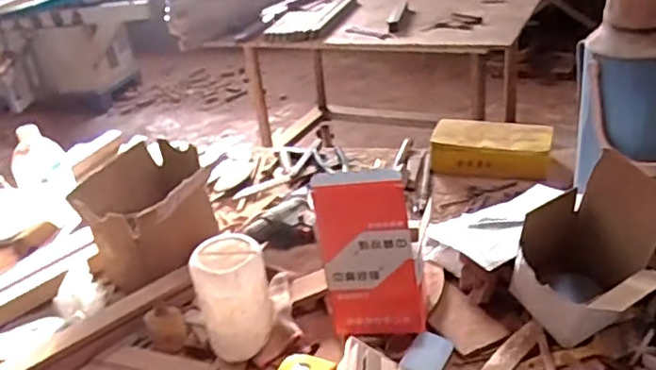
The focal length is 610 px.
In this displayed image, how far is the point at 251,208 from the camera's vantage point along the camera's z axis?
3.873ft

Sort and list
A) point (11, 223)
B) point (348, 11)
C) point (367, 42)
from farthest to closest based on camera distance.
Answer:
point (348, 11), point (367, 42), point (11, 223)

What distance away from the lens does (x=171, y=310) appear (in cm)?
85.4

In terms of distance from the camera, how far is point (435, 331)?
843 millimetres

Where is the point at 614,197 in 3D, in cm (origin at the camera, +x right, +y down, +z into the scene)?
(35.3, 1.6, 74.7)

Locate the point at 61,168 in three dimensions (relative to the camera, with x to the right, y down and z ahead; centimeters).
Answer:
(-50.9, -3.2, 115.8)

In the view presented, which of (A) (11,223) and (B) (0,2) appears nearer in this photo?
(A) (11,223)

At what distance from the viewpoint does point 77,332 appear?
838 millimetres

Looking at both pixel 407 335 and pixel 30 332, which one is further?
pixel 30 332

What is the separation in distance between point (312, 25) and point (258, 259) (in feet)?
4.846

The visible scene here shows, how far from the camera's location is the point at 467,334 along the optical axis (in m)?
0.831

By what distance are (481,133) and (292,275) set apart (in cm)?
50.8

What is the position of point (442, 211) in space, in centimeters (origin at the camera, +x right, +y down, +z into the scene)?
(21.3, 5.0, 112.7)

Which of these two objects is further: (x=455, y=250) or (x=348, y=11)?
(x=348, y=11)

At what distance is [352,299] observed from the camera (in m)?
0.808

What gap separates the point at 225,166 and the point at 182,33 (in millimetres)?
859

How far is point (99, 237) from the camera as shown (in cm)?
94.3

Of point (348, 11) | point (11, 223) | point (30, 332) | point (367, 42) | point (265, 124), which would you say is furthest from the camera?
point (265, 124)

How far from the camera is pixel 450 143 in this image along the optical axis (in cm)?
121.6

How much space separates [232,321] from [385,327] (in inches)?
7.94

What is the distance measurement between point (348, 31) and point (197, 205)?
1123 millimetres

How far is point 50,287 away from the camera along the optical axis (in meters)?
0.964

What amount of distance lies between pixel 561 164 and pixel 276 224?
1.960ft
